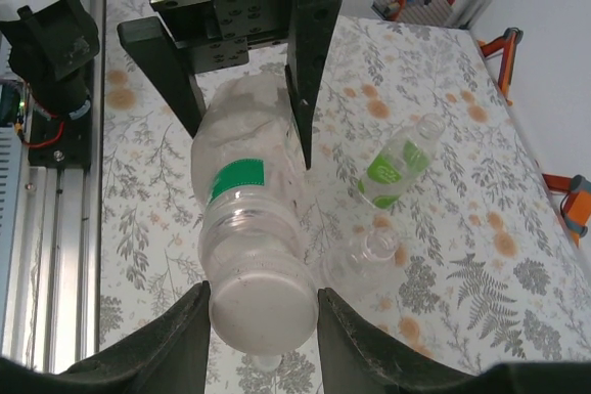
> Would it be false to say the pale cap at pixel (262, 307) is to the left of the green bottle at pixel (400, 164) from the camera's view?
No
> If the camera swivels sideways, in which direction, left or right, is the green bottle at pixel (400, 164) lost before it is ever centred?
Left
